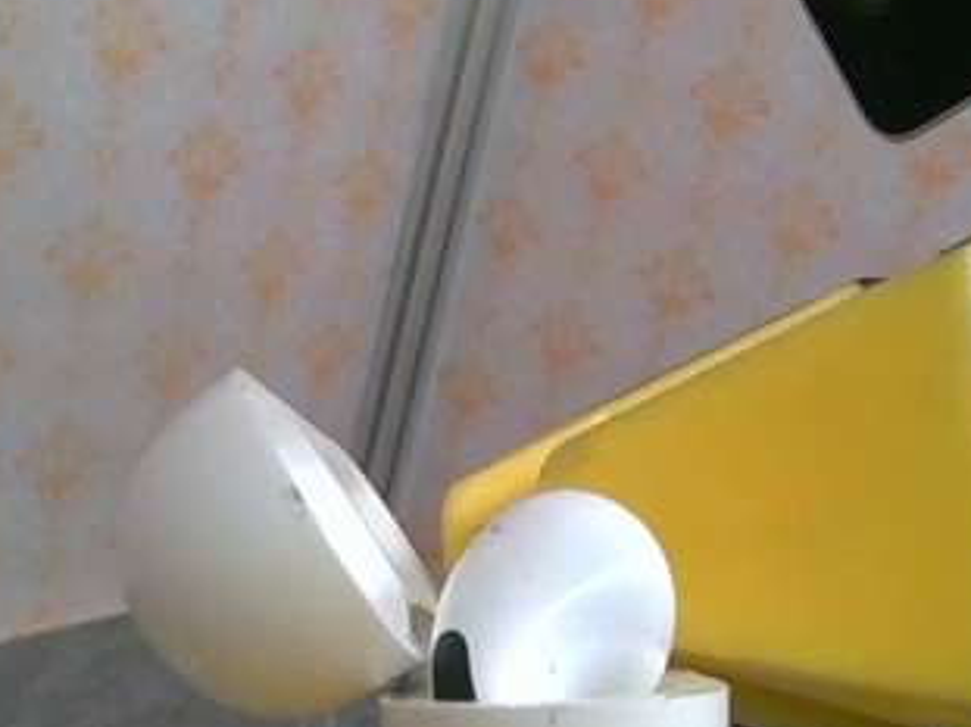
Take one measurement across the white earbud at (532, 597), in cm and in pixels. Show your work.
Actual span ≈ 1.5 cm
Endpoints: (441, 597), (675, 597)
Apparent span = 675 - 441 = 234 px
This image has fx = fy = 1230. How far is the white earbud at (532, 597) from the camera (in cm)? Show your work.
Depth = focal length · actual span / apparent span = 1230 · 1.5 / 234 = 7.9 cm
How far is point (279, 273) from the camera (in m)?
0.826
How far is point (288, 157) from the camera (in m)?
0.795
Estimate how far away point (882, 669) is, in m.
0.087
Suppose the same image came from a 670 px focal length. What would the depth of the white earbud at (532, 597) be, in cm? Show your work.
Depth = focal length · actual span / apparent span = 670 · 1.5 / 234 = 4.3 cm
